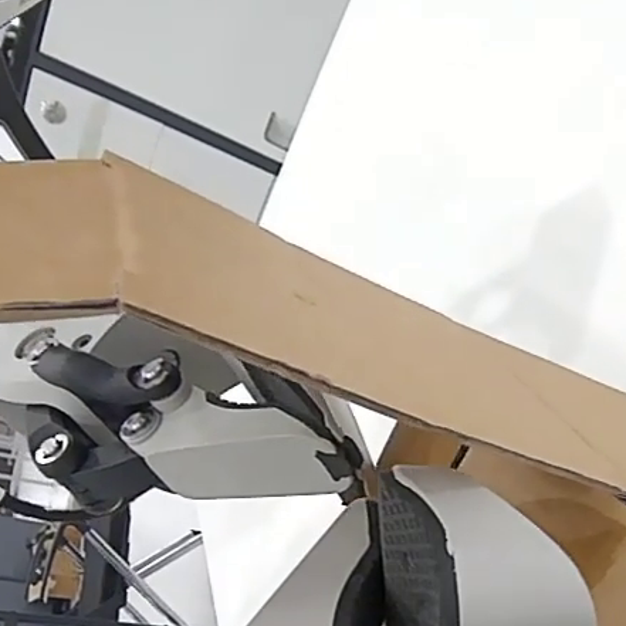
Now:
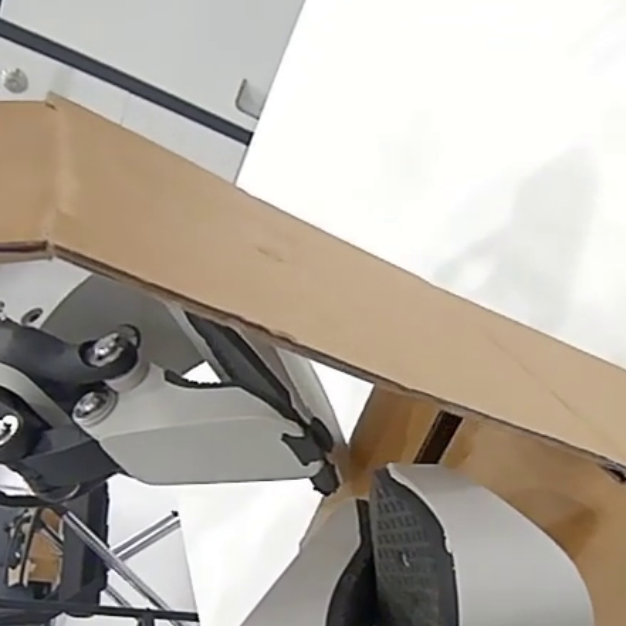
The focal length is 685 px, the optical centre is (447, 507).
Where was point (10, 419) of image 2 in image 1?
[61, 437]
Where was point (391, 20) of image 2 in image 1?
[420, 62]
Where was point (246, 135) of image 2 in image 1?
[274, 166]
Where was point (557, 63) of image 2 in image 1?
[577, 105]
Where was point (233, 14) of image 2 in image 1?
[267, 53]
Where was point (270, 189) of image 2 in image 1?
[300, 220]
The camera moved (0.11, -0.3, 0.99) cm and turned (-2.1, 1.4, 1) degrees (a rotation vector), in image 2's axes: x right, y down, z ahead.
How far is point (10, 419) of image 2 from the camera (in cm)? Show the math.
Match in image 1: (61, 437)
Lens distortion: too large to triangulate
Estimated depth ≈ 14.9 cm
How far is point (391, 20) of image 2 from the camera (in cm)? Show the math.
Match in image 1: (420, 62)
Lens distortion: too large to triangulate
Estimated depth ≈ 36.7 cm
